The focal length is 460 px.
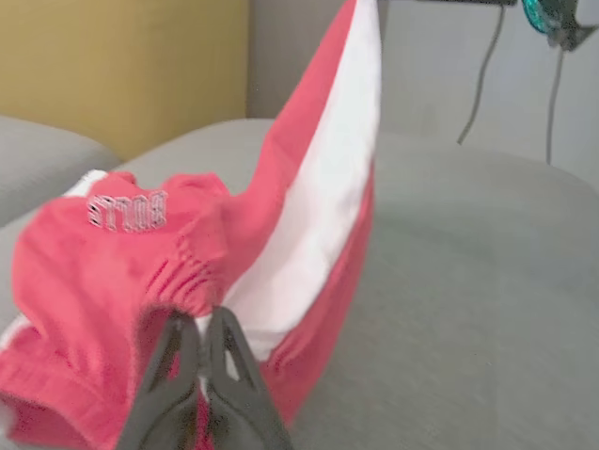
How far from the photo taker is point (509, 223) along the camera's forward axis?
1.378ft

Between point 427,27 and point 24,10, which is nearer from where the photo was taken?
point 24,10

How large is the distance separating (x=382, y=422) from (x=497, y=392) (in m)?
0.07

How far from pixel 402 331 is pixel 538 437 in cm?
8.2

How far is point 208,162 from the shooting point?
49.1 cm

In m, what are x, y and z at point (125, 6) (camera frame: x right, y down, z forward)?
(-0.251, -0.318, 0.668)

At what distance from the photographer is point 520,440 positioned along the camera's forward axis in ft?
0.77

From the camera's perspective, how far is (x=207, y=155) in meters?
0.51

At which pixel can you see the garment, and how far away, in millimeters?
(87, 302), 204 millimeters

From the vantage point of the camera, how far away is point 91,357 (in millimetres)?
175

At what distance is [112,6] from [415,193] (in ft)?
1.73

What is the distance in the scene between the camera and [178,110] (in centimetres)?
76.0

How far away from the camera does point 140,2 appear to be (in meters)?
0.67

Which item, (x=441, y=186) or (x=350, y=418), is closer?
(x=350, y=418)

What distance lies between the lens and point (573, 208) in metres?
0.47

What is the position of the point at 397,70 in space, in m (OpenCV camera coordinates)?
(0.201, -0.327, 1.097)

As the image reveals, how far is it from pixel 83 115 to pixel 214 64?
0.799ft

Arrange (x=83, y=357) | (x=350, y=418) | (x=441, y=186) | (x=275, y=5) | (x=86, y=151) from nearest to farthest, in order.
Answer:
(x=83, y=357) < (x=350, y=418) < (x=441, y=186) < (x=86, y=151) < (x=275, y=5)
